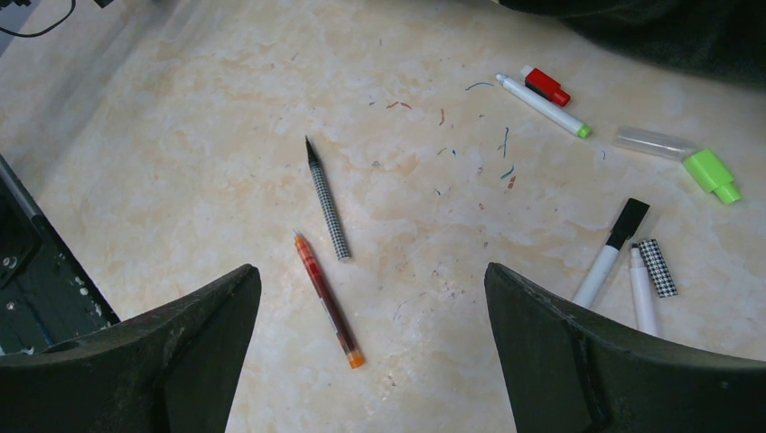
[request] Making a two-panel strip of the white pen at (525,94) and the grey pen at (317,173) arranged as they are in the photo, which panel goes on the left, the grey pen at (317,173) or the white pen at (525,94)?
[reply] the grey pen
[request] Would it be wrong to deny that the black cap at (637,207) is to the left of the grey pen at (317,173), from the camera's perspective?
[reply] no
[request] To centre the white pen at (525,94) in the shot, which way should the camera pan, left or right?
[reply] right
